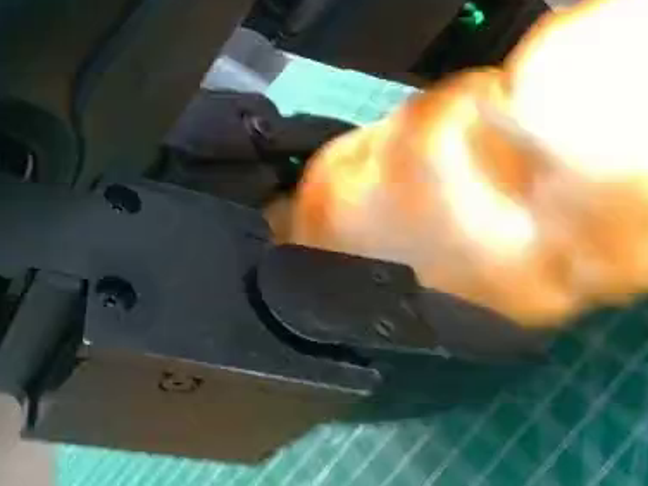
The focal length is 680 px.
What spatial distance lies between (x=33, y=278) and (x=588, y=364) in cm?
11.2

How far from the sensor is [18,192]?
6.2cm

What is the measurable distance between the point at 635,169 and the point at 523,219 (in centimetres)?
1.5

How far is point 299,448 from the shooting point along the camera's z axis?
0.18 m

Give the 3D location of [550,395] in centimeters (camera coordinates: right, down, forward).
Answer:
(4.5, 3.0, 13.9)

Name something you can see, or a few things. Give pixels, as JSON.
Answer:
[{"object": "bread", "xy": [562, 178]}]

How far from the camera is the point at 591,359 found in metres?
0.14

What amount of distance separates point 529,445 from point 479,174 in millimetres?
64

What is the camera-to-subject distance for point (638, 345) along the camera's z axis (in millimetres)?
131

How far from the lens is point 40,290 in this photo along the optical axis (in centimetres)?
6.0

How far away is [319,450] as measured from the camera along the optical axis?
7.02 inches

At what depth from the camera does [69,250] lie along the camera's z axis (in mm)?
62

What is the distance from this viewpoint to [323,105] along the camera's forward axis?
1.046ft

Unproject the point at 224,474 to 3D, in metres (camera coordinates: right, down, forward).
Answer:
(-0.030, 0.070, 0.202)
